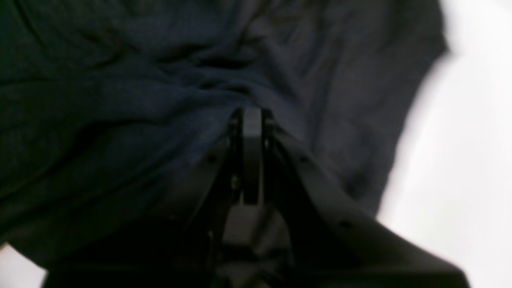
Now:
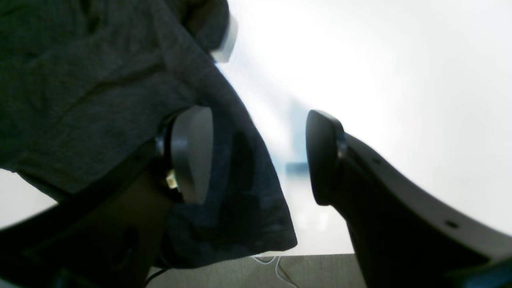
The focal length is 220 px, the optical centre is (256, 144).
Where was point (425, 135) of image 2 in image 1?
out of view
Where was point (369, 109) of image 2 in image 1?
out of view
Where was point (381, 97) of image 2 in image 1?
out of view
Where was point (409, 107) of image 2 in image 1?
out of view
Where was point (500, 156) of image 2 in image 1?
out of view
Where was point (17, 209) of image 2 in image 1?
out of view
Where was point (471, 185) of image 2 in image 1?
out of view
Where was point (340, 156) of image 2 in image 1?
on the gripper
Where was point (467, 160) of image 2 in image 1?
out of view
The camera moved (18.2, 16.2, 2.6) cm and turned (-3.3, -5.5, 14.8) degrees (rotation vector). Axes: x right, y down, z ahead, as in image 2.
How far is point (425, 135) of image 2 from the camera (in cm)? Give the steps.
In image 1: out of view, so can't triangulate
Estimated depth: about 16.4 cm
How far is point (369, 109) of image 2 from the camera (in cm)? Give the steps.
In image 1: out of view, so can't triangulate
Estimated depth: about 16.5 cm
